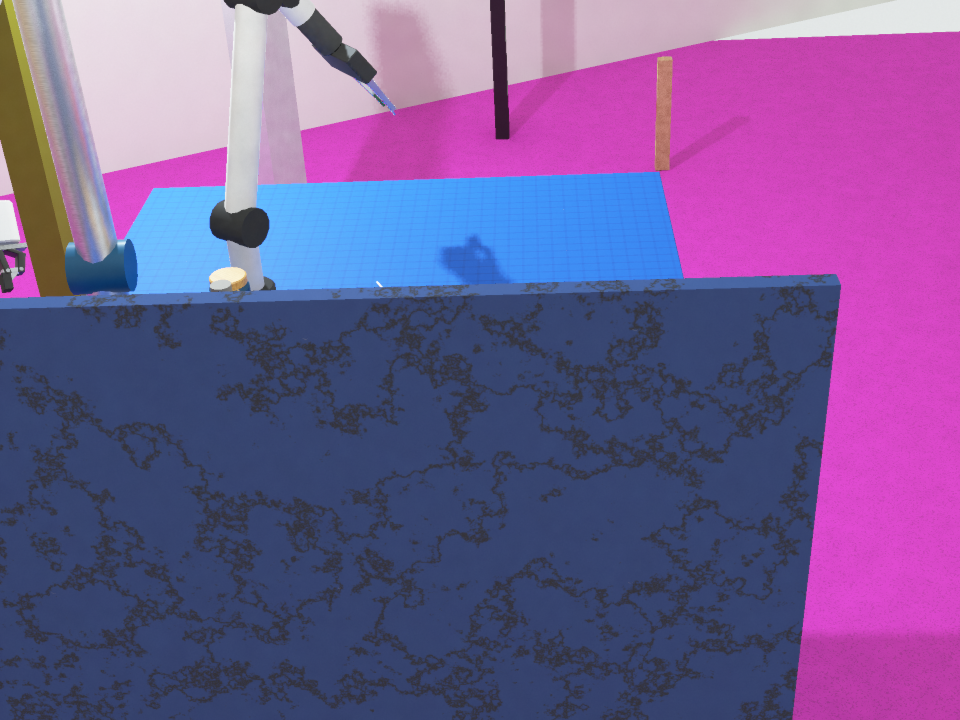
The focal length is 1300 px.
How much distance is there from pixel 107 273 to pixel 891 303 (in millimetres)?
2664

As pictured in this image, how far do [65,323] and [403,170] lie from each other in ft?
12.759

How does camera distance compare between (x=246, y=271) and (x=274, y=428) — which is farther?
(x=246, y=271)

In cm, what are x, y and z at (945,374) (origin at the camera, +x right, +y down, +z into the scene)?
(128.1, 4.0, 357.2)

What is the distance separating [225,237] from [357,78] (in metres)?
0.374

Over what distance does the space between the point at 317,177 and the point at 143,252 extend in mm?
2644

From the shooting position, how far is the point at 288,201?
8.185 ft

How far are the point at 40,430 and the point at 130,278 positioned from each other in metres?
0.837

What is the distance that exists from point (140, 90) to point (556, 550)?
163.87 inches

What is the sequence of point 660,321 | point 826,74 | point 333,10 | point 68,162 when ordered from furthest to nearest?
point 826,74, point 333,10, point 68,162, point 660,321

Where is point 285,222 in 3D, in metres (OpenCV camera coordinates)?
(-0.362, -0.256, 2.415)

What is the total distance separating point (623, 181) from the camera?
8.206ft

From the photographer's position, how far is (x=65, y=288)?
2990 mm

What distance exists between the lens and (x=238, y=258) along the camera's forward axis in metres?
2.078

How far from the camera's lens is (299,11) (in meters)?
2.137

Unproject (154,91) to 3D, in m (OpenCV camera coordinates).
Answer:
(-1.255, -1.036, 5.004)

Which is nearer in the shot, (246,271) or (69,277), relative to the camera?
(69,277)

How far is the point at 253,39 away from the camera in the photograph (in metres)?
1.960

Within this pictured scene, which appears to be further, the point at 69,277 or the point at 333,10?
the point at 333,10

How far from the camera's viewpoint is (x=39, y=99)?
5.953 ft

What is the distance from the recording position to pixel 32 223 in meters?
2.904

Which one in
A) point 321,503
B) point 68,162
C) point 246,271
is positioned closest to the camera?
point 321,503

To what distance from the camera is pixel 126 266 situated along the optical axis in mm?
1969
